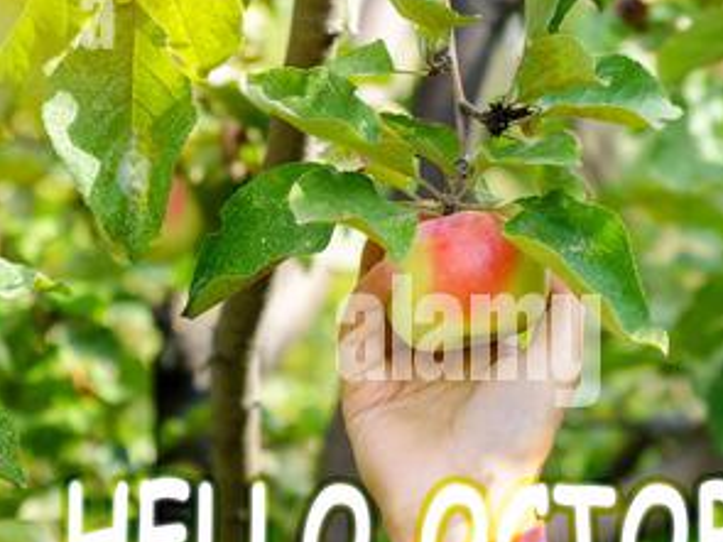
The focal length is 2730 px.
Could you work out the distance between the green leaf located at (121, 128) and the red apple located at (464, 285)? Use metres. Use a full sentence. Going straight from the green leaf located at (121, 128) to the red apple located at (464, 285) covers 0.151 metres.
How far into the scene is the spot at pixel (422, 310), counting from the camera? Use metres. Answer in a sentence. The distance between the camera and the spot at pixel (422, 310) comes out to 1.079 metres.
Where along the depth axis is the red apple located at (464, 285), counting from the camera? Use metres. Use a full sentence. From where the picture was taken, the red apple located at (464, 285) is about 1.056 metres away.
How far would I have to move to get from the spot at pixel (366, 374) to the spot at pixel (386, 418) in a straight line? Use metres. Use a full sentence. distance from the spot at pixel (366, 374) to the spot at pixel (386, 418) is roughly 0.023 metres
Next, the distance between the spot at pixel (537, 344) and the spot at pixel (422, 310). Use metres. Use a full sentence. Measured point to point, the spot at pixel (537, 344) and the spot at pixel (422, 310) are 0.053 metres apart.
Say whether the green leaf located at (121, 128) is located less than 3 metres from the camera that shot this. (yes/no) Yes.
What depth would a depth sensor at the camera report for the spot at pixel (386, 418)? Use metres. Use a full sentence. Relative to the camera, the spot at pixel (386, 418) sits at a depth of 1.111 metres.
